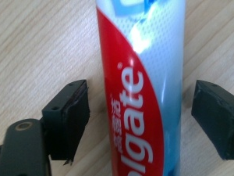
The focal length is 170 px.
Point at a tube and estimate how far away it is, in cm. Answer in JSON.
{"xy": [140, 94], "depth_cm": 6.7}
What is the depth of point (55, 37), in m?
0.10
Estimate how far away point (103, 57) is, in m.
0.07
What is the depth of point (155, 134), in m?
0.07
